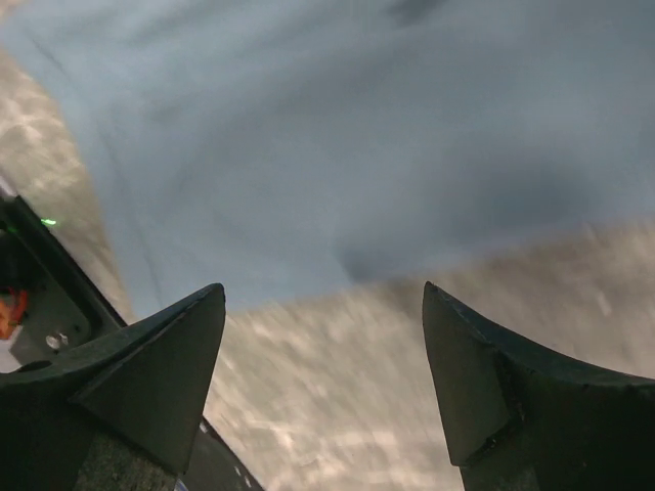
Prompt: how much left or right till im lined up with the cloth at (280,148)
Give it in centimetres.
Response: 2.5 left

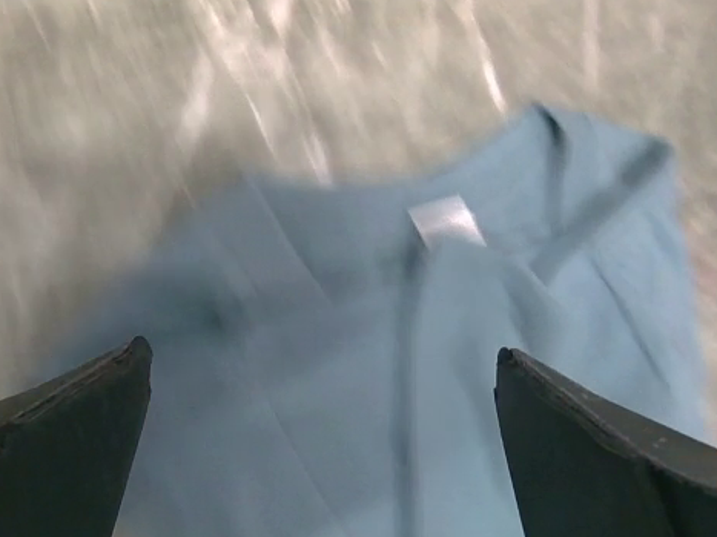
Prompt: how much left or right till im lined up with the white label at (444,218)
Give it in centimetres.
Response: 4.7 right

